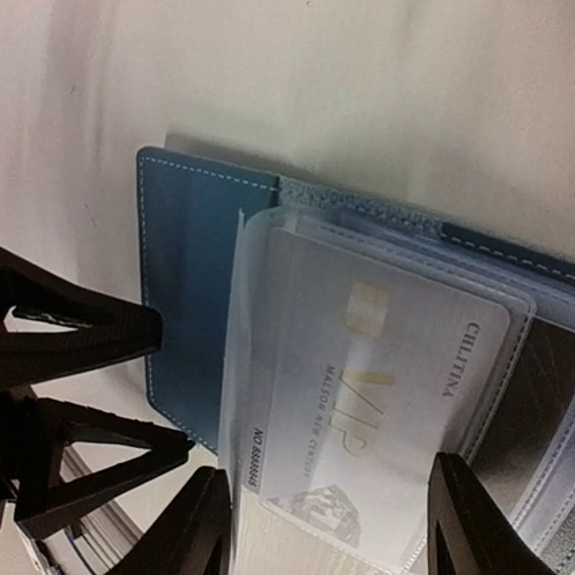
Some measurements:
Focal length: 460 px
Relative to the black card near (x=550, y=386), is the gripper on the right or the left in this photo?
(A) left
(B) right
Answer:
(A)
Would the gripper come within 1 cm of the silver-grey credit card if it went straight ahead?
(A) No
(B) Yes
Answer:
(A)
